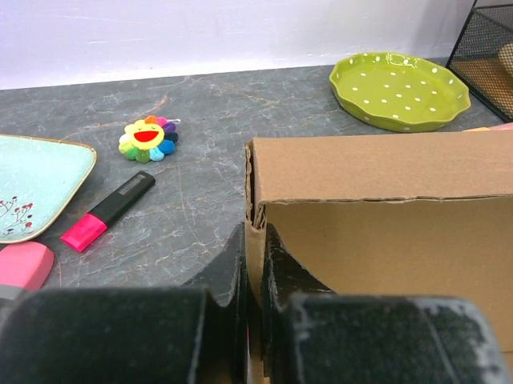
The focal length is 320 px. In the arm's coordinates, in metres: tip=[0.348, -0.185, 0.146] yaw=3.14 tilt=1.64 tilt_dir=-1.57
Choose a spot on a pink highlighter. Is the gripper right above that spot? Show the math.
Pink highlighter: at (26, 262)
Spot straight below the gripper: (257, 232)
Gap right in the picture ≈ -0.196 m
Gap up in the picture ≈ 0.051 m (measured in the arm's xy plane; from this camera angle, the point appears below the landing spot)
Picture right, in the arm's axes = (cos(yaw), sin(yaw)) = (cos(3.14), sin(3.14)) = (-1.000, 0.002)
Picture up, in the arm's axes = (-sin(yaw), cos(yaw)) = (-0.002, -1.000)
Move = gap right × picture right + gap up × picture up = -0.196 × (-1.000, 0.002) + 0.051 × (-0.002, -1.000) = (0.196, -0.051) m
New position = tip + move = (0.348, -0.185) + (0.196, -0.051) = (0.544, -0.236) m
Length of the move = √(0.196² + (-0.051)²) = 0.203 m
Lined up (within 0.02 m)? 0.203 ≥ 0.02, so no
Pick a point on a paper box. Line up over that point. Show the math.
Paper box: at (381, 214)
Spot straight below the gripper: (257, 232)
Gap right in the picture ≈ 0.068 m
Gap up in the picture ≈ 0.020 m
Picture right, in the arm's axes = (cos(yaw), sin(yaw)) = (cos(3.14), sin(3.14)) = (-1.000, 0.002)
Picture up, in the arm's axes = (-sin(yaw), cos(yaw)) = (-0.002, -1.000)
Move = gap right × picture right + gap up × picture up = 0.068 × (-1.000, 0.002) + 0.020 × (-0.002, -1.000) = (-0.068, -0.020) m
New position = tip + move = (0.348, -0.185) + (-0.068, -0.020) = (0.280, -0.205) m
Length of the move = √((-0.068)² + (-0.020)²) = 0.071 m
Already lined up (within 0.02 m)? 0.071 ≥ 0.02, so no
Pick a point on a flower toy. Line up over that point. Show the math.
Flower toy: at (150, 139)
Spot straight below the gripper: (257, 232)
Gap right in the picture ≈ -0.128 m
Gap up in the picture ≈ 0.216 m
Picture right, in the arm's axes = (cos(yaw), sin(yaw)) = (cos(3.14), sin(3.14)) = (-1.000, 0.002)
Picture up, in the arm's axes = (-sin(yaw), cos(yaw)) = (-0.002, -1.000)
Move = gap right × picture right + gap up × picture up = -0.128 × (-1.000, 0.002) + 0.216 × (-0.002, -1.000) = (0.128, -0.216) m
New position = tip + move = (0.348, -0.185) + (0.128, -0.216) = (0.476, -0.401) m
Length of the move = √(0.128² + (-0.216)²) = 0.251 m
Already lined up (within 0.02 m)? 0.251 ≥ 0.02, so no
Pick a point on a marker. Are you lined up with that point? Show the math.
Marker: at (107, 212)
Spot straight below the gripper: (257, 232)
Gap right in the picture ≈ -0.147 m
Gap up in the picture ≈ 0.109 m
Picture right, in the arm's axes = (cos(yaw), sin(yaw)) = (cos(3.14), sin(3.14)) = (-1.000, 0.002)
Picture up, in the arm's axes = (-sin(yaw), cos(yaw)) = (-0.002, -1.000)
Move = gap right × picture right + gap up × picture up = -0.147 × (-1.000, 0.002) + 0.109 × (-0.002, -1.000) = (0.147, -0.109) m
New position = tip + move = (0.348, -0.185) + (0.147, -0.109) = (0.495, -0.294) m
Length of the move = √(0.147² + (-0.109)²) = 0.183 m
Lined up (within 0.02 m)? 0.183 ≥ 0.02, so no
